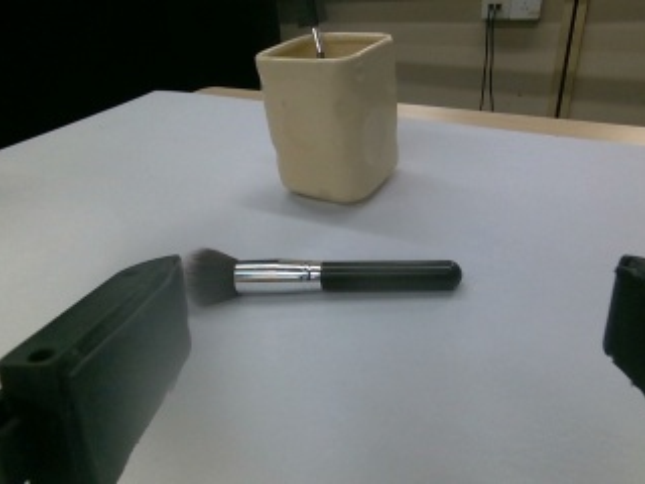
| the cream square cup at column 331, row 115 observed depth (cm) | 29.0 |
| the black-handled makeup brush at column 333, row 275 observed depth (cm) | 24.9 |
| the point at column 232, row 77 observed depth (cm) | 128.9 |
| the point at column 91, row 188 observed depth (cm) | 42.8 |
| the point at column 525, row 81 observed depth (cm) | 136.7 |
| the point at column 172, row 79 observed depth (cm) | 113.8 |
